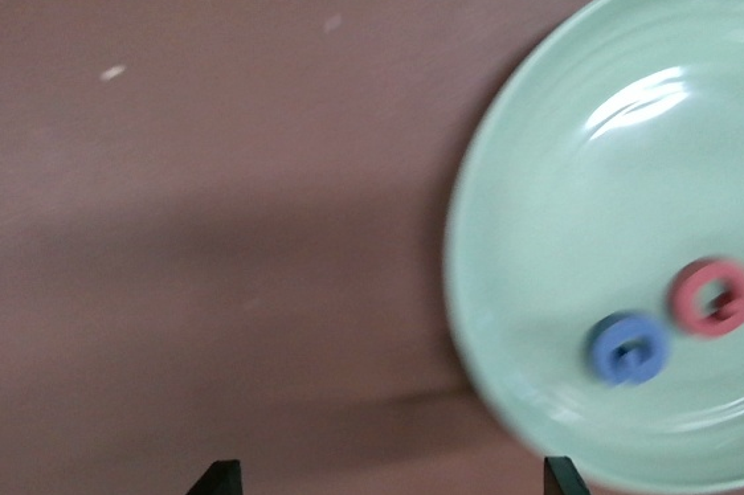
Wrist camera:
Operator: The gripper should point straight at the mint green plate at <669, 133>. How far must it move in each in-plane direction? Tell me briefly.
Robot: Go 0.103 m right and 0.111 m up.
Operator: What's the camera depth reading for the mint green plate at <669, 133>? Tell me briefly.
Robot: 0.193 m, roughly.
